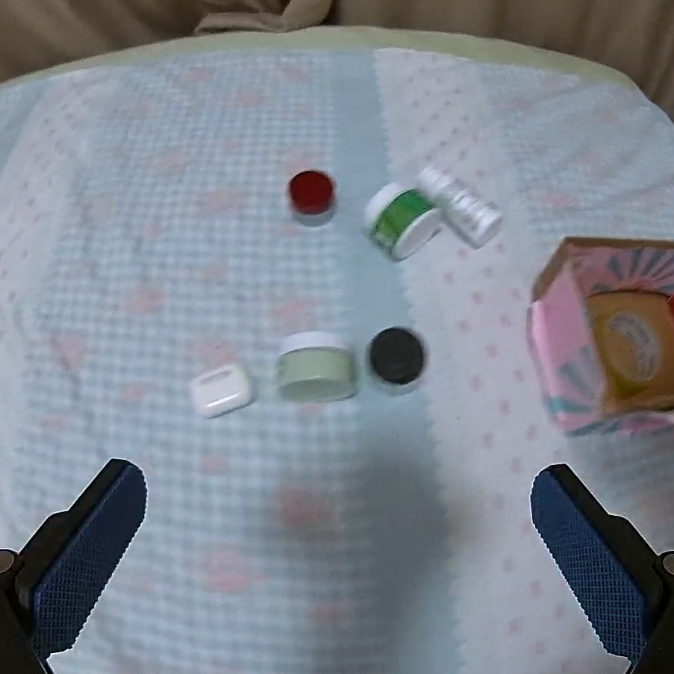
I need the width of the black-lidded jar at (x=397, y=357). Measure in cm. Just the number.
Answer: 5.7
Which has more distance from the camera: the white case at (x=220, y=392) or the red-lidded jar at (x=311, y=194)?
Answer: red-lidded jar
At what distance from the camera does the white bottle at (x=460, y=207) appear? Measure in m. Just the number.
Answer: 0.517
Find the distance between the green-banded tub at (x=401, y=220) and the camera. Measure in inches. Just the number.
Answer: 19.0
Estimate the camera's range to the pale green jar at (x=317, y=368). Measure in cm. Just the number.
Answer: 42.0
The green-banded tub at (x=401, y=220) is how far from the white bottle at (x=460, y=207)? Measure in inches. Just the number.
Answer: 3.5
